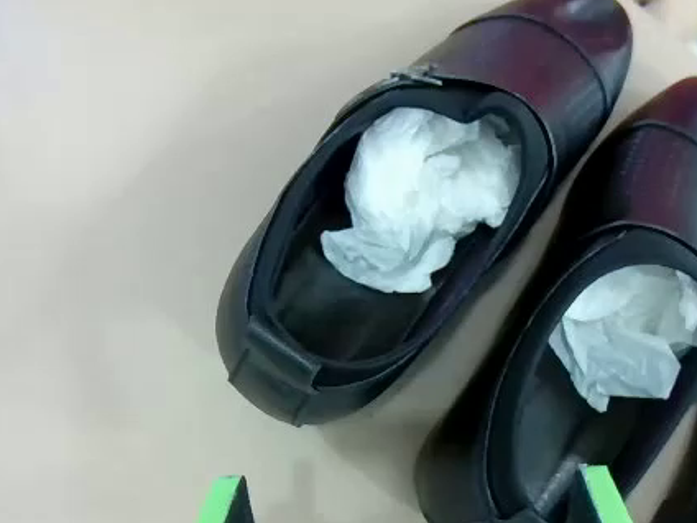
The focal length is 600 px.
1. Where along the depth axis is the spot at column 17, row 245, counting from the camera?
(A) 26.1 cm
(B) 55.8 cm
(A)
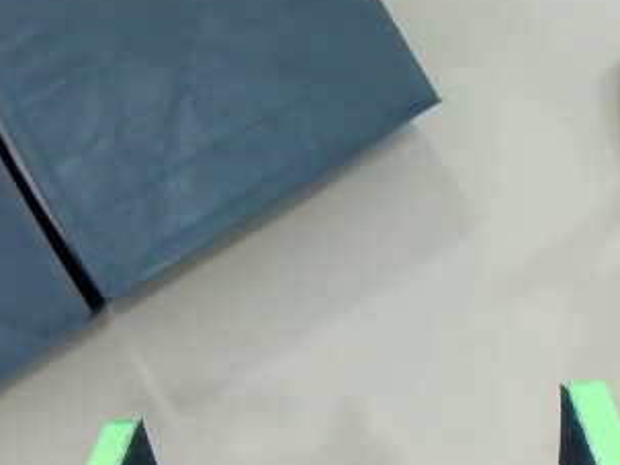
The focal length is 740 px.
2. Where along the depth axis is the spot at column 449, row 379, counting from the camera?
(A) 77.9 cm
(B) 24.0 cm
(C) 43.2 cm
(C)
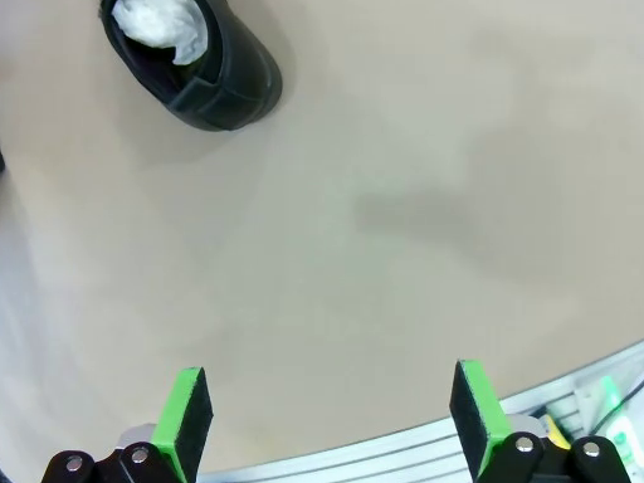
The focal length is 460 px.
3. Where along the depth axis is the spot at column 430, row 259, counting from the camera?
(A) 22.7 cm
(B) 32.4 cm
(B)
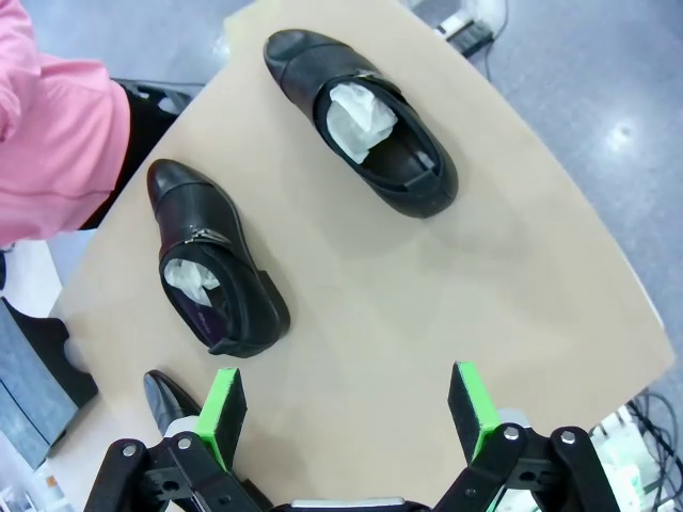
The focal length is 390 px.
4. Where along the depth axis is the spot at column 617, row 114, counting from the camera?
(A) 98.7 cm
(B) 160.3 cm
(A)
